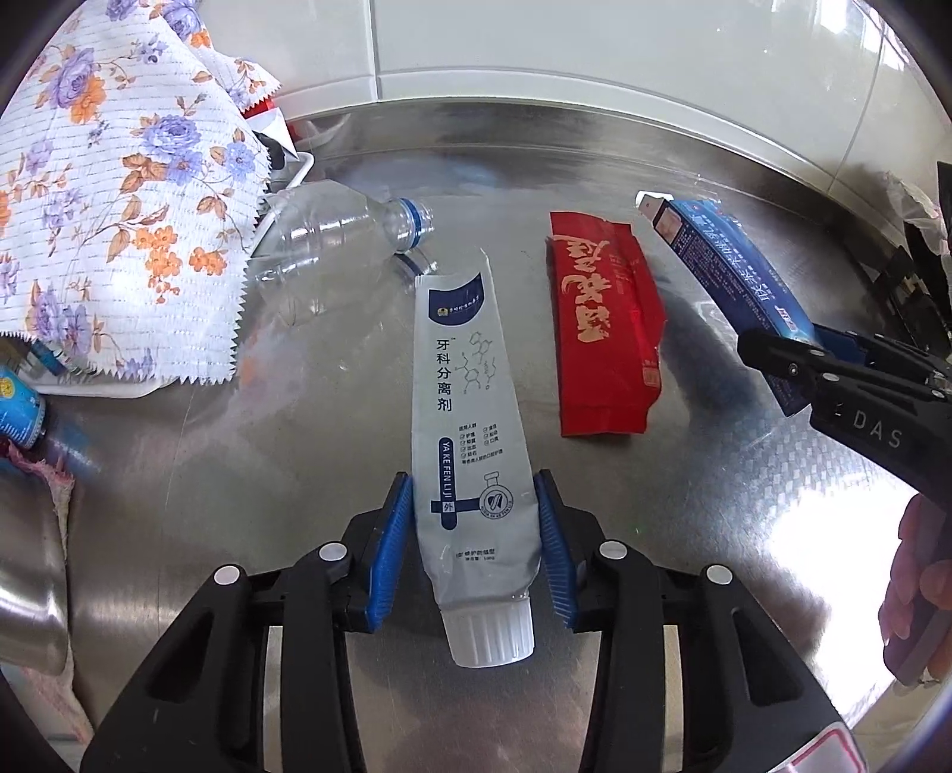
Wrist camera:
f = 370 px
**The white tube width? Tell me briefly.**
Something like 3.9 cm.

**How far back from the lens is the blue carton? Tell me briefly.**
I'd say 14.9 cm.

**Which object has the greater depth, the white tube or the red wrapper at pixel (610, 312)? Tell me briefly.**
The red wrapper is further.

